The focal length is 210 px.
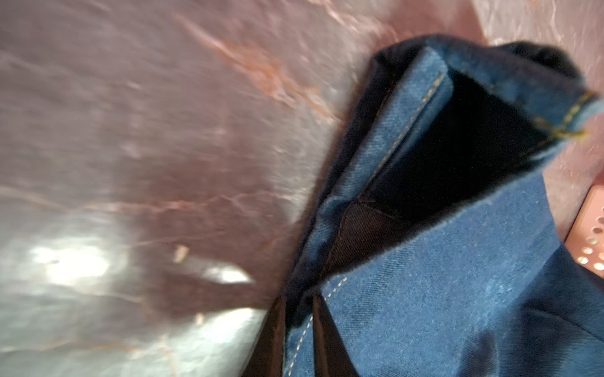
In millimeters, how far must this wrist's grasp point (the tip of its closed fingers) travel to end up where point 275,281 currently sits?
15

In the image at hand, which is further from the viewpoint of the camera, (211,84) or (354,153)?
(354,153)

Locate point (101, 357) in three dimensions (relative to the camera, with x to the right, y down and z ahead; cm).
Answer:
(-6.7, 5.4, 7.2)

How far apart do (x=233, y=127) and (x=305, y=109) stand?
0.092ft

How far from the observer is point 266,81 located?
72 millimetres

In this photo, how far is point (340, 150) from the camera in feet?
0.31

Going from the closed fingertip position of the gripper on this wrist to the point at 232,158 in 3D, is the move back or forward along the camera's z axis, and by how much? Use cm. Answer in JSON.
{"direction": "back", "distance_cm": 2.1}

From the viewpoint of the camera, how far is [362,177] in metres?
0.09

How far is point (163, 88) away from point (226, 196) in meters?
0.04

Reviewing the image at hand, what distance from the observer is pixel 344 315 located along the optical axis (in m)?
0.11

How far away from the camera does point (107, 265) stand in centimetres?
6.6

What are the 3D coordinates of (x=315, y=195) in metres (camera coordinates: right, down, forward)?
(0.007, 0.004, 0.094)

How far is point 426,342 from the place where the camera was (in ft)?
0.45

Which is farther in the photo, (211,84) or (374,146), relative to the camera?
(374,146)

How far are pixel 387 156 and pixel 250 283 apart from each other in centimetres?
8.0

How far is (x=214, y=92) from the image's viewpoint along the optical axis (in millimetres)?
66

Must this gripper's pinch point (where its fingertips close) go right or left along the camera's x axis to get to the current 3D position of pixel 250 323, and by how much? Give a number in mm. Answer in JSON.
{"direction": "left", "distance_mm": 22}

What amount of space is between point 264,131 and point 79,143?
0.165ft

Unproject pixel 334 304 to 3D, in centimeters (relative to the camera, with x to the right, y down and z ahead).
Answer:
(1.7, 5.4, 10.3)

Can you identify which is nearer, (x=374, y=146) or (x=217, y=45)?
(x=217, y=45)

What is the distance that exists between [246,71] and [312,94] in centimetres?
2.5

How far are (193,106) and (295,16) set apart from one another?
4.4cm

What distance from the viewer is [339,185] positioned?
9.2 cm

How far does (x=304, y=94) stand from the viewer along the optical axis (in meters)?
0.08

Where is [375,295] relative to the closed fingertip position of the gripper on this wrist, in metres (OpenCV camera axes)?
(0.041, 0.004, 0.019)
